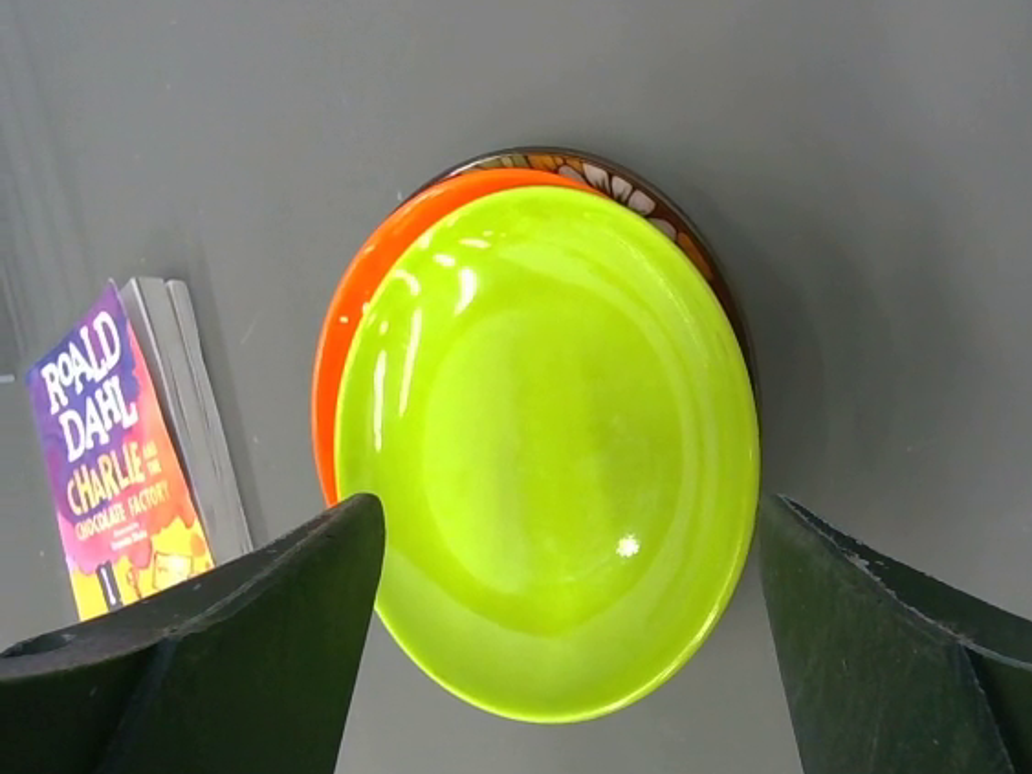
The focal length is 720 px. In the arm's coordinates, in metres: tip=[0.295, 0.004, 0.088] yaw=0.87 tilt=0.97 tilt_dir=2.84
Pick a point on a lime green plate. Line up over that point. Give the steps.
Lime green plate: at (547, 419)
Going straight down, the gripper lands at: (660, 485)
Gap right in the image ≈ -0.038 m
Gap up in the image ≈ 0.017 m
Image right, in the arm's axes = (cos(yaw), sin(yaw)) = (cos(0.87), sin(0.87)) = (0.645, 0.764)
Image up, in the arm's axes = (-sin(yaw), cos(yaw)) = (-0.764, 0.645)
Move = gap right × image right + gap up × image up = -0.038 × (0.645, 0.764) + 0.017 × (-0.764, 0.645) = (-0.037, -0.018) m
New position = tip + move = (0.295, 0.004) + (-0.037, -0.018) = (0.258, -0.014) m
Distance to move = √((-0.037)² + (-0.018)²) = 0.041 m
Lined up before the move (within 0.02 m)? 0.041 ≥ 0.02, so no
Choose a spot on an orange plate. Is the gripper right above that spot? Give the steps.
Orange plate: at (446, 195)
Going straight down, the gripper lands at: (660, 485)
Gap right in the image ≈ -0.070 m
Gap up in the image ≈ 0.086 m
Image right, in the arm's axes = (cos(yaw), sin(yaw)) = (cos(0.87), sin(0.87)) = (0.645, 0.764)
Image up, in the arm's axes = (-sin(yaw), cos(yaw)) = (-0.764, 0.645)
Move = gap right × image right + gap up × image up = -0.070 × (0.645, 0.764) + 0.086 × (-0.764, 0.645) = (-0.111, 0.002) m
New position = tip + move = (0.295, 0.004) + (-0.111, 0.002) = (0.184, 0.006) m
Distance to move = √((-0.111)² + 0.002²) = 0.111 m
Lined up (within 0.02 m)? 0.111 ≥ 0.02, so no
